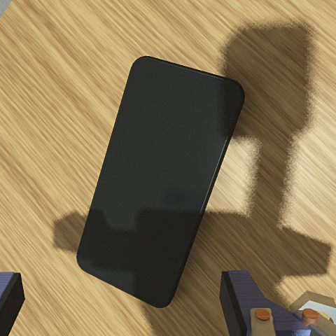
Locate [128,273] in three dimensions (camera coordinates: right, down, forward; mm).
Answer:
(-28, 74, 237)

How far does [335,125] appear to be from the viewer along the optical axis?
20.1 cm

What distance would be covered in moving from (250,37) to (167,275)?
162 millimetres

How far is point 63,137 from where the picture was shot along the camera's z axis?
0.252m

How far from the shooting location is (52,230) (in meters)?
0.262

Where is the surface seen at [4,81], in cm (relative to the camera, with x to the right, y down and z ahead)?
(-13.0, -6.9, 26.3)

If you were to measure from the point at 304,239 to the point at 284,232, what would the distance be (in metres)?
0.012

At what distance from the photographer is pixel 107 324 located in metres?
0.254

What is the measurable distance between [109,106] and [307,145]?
0.437 ft

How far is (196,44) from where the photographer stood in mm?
219

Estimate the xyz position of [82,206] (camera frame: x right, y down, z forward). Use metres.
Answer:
(-0.065, 0.029, 0.252)

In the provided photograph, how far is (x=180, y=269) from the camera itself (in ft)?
0.742

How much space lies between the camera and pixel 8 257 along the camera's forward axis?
0.907 ft

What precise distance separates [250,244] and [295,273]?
0.104 feet

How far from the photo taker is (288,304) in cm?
21.7

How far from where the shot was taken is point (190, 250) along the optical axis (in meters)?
0.231
